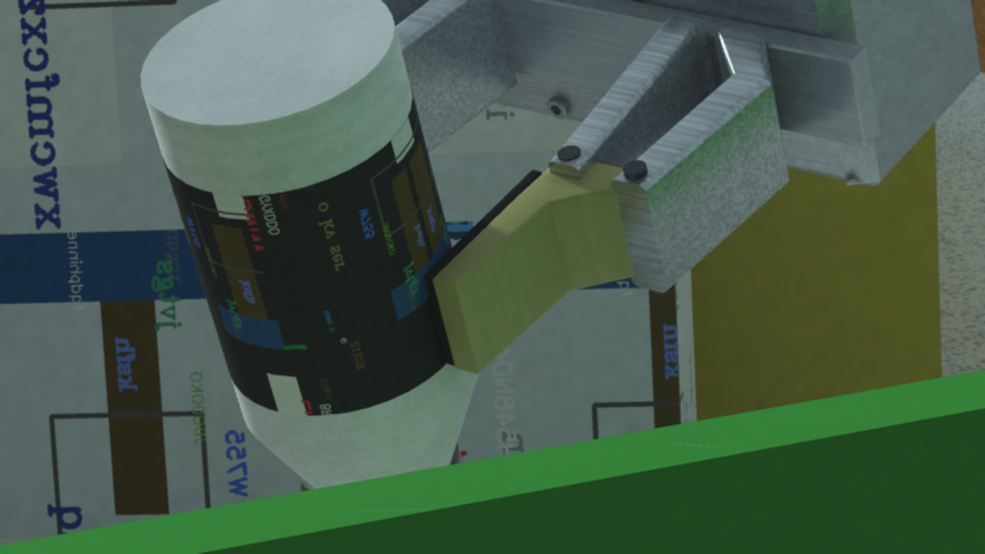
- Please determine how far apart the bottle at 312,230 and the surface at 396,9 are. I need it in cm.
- Roughly 11.3 centimetres.
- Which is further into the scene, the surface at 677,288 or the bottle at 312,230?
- The surface at 677,288.
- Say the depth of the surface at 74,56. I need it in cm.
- Roughly 88.1 centimetres.
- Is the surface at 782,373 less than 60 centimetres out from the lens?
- Nope.
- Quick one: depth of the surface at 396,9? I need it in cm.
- Roughly 70.8 centimetres.
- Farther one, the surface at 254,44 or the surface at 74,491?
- The surface at 74,491.
